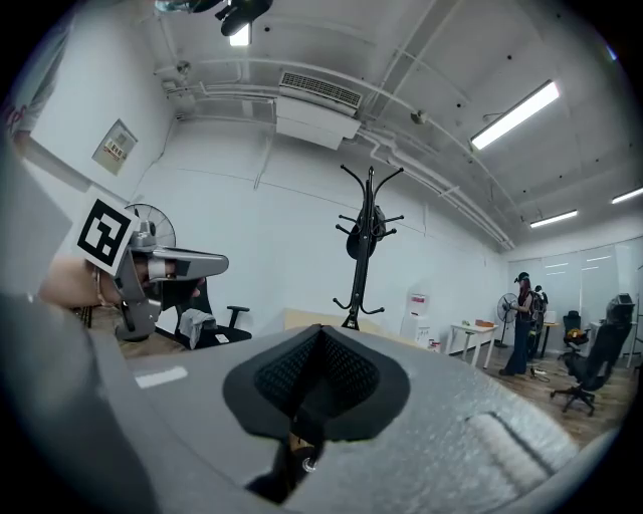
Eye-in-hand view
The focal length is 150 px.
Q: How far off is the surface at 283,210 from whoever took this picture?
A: 1.7 m
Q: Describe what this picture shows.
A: A fisheye view from a gripper shows a grey surface with a black coat rack beyond it, a hand holding another gripper with a square marker on the left, and people and office chairs in a white-walled room.
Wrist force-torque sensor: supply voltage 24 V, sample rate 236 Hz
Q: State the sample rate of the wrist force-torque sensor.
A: The wrist force-torque sensor's sample rate is 236 Hz.
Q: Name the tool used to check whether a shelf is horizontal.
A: A spirit level
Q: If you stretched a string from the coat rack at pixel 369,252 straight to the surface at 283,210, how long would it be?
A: 1.3 m
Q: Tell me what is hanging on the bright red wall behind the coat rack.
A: The wall behind the coat rack is white, not red.
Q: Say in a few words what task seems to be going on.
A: Placing a coat rack on a table
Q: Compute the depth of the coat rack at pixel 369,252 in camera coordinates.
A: 0.6 m
